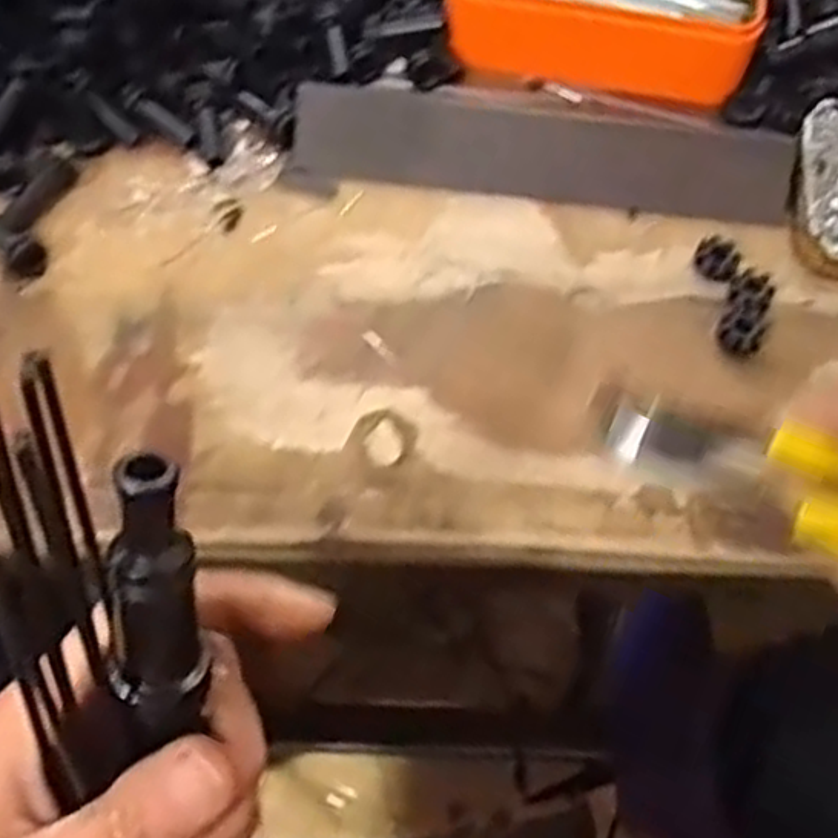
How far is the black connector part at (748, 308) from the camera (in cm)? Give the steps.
Edge pixels: (758, 271), (733, 358)
Physical span ≈ 3.8 cm
Span in pixels = √((758 - 733)² + (358 - 271)²) = 91 px
Focal length ≈ 1040 px
Distance = focal length × physical span / span in pixels = 1040 × 3.8 / 91 = 43.4 cm
